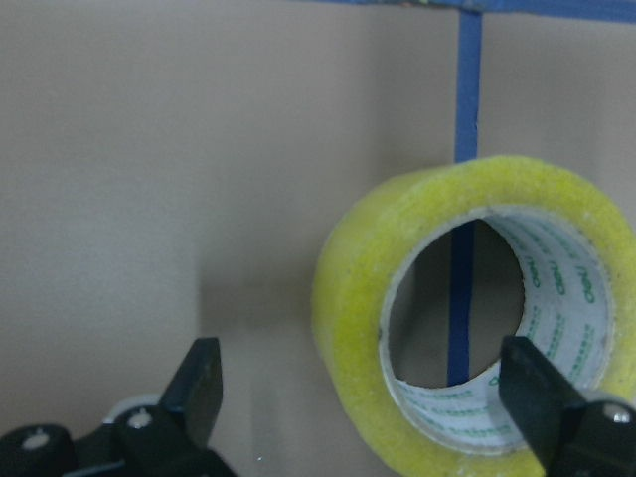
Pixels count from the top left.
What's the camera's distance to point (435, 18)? 18.5 cm
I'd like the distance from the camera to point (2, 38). 16.1 cm
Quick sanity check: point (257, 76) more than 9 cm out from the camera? yep
